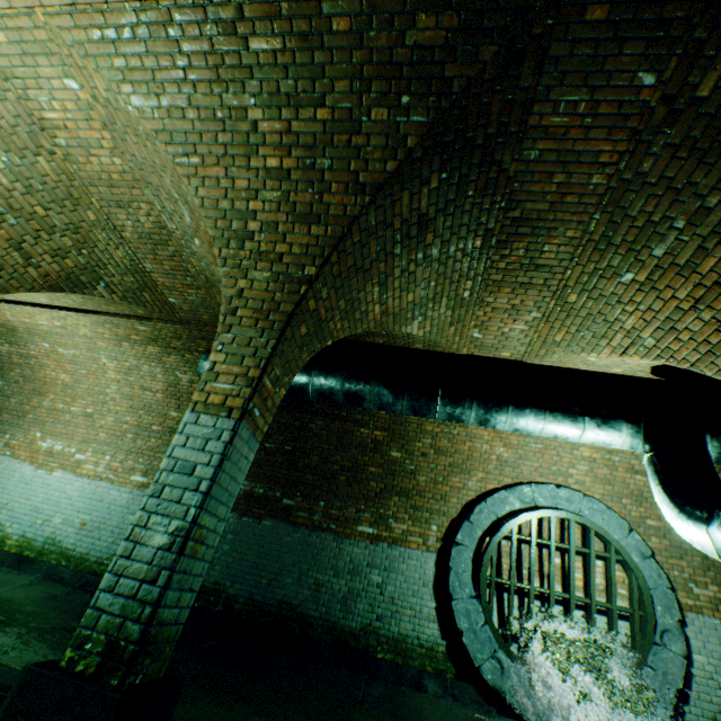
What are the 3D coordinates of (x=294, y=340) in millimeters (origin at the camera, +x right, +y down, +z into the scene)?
(-609, -182, 3330)

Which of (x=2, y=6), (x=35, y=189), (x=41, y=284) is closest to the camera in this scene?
(x=2, y=6)

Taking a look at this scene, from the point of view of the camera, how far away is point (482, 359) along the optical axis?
563 centimetres

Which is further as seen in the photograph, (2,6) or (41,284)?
(41,284)

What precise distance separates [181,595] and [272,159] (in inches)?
136

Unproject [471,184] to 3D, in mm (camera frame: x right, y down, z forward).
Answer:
(1042, -1655, 3385)

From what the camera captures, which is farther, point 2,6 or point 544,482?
point 544,482

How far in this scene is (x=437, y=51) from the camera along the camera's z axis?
265 centimetres

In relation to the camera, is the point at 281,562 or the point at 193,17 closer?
the point at 193,17

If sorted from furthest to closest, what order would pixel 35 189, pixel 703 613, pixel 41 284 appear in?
pixel 703 613 > pixel 41 284 > pixel 35 189

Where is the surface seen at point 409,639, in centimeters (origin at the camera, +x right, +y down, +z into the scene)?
(80, 454, 587)

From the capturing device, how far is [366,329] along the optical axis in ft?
14.5

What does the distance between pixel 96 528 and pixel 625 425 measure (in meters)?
9.57

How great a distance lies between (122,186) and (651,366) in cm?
711

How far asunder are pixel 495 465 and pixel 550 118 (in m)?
5.67

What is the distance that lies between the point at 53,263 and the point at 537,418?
7306 mm

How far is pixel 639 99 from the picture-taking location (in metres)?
2.71

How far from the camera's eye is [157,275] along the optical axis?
18.6 ft

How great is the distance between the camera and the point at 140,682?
6.72 feet

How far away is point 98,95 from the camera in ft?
11.5

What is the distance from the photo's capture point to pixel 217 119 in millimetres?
3221

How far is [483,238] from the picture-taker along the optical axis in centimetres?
389

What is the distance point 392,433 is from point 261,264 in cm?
477
